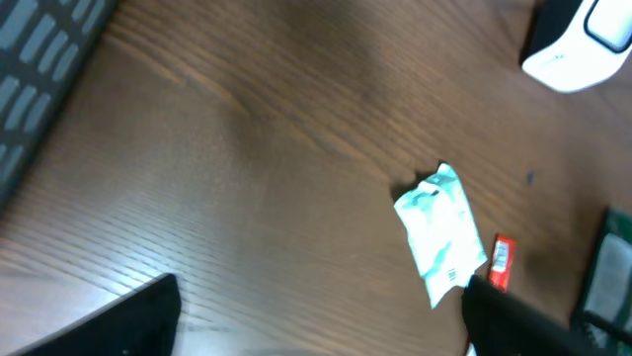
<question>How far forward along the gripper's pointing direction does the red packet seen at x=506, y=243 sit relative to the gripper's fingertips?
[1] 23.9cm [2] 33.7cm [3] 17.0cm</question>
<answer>1</answer>
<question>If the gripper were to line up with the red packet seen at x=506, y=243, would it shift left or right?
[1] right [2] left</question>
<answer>1</answer>
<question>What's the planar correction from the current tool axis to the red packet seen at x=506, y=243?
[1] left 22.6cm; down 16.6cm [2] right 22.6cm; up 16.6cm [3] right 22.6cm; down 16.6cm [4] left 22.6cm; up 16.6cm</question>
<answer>3</answer>
